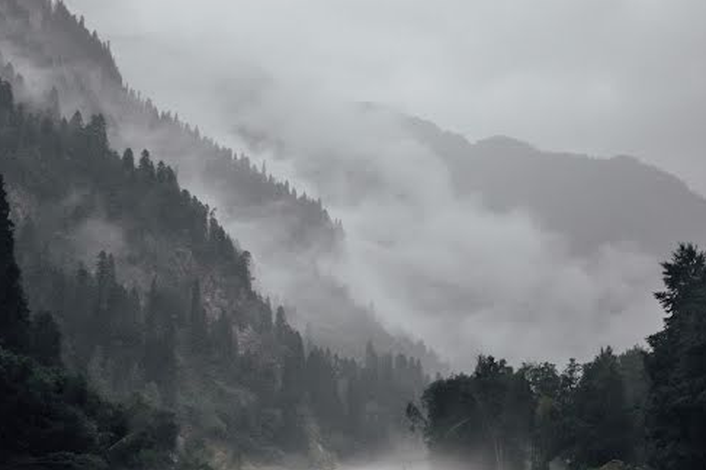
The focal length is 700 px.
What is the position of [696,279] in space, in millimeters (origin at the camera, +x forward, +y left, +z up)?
(63613, -30579, -3969)

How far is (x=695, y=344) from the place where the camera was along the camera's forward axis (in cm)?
4538

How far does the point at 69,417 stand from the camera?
175 feet

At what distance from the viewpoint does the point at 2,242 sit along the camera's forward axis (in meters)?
76.2

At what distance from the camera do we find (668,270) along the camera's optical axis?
216ft

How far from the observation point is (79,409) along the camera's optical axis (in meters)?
57.6

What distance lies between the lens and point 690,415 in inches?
1758

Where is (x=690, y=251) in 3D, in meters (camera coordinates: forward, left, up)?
(66.56, -31.47, -1.57)

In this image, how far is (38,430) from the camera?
50212 millimetres

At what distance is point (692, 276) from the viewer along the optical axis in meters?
64.4

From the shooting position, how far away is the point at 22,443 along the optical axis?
4887cm

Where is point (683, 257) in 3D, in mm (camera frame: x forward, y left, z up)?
(66404, -30727, -2112)
